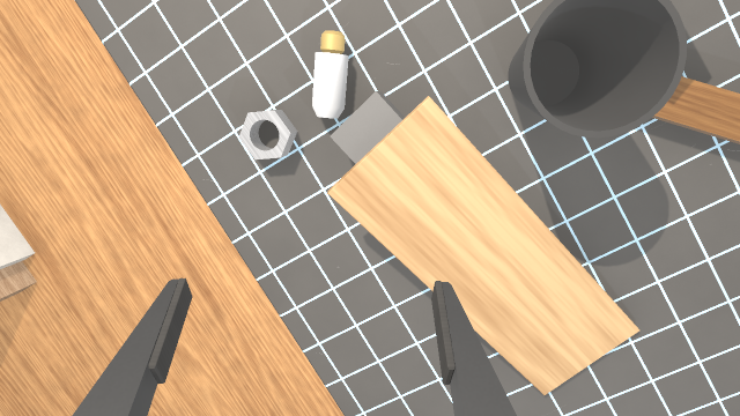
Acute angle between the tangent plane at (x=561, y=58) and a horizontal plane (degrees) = 0
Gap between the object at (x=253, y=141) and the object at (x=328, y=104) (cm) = 2.0
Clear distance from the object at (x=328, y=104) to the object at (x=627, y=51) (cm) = 10.3
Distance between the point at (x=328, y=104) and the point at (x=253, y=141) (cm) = 6.1
